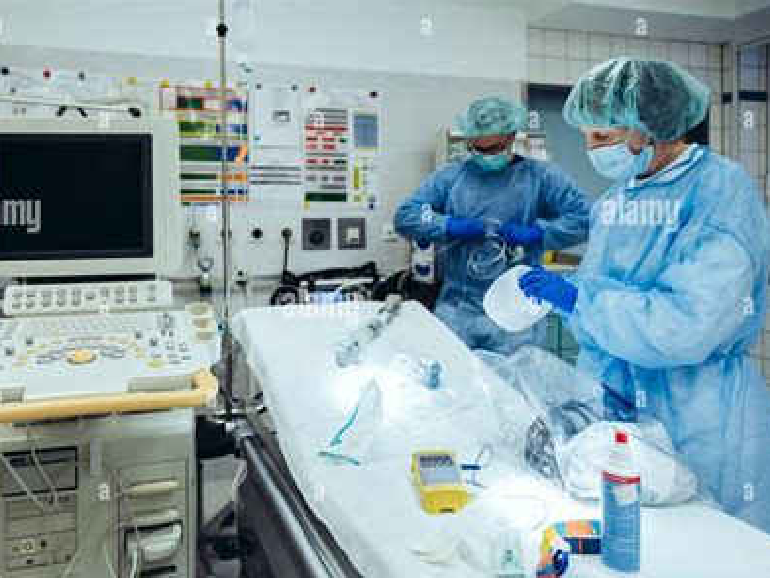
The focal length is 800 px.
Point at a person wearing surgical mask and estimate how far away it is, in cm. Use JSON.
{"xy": [492, 219], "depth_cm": 265.3}
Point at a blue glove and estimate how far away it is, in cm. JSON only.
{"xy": [549, 288], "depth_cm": 160.6}
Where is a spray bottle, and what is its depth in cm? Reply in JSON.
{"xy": [621, 508], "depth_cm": 107.1}
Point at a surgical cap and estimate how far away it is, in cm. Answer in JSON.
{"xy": [639, 97], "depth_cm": 158.4}
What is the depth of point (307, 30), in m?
3.17
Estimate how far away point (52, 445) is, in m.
1.56
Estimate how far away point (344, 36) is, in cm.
323.0
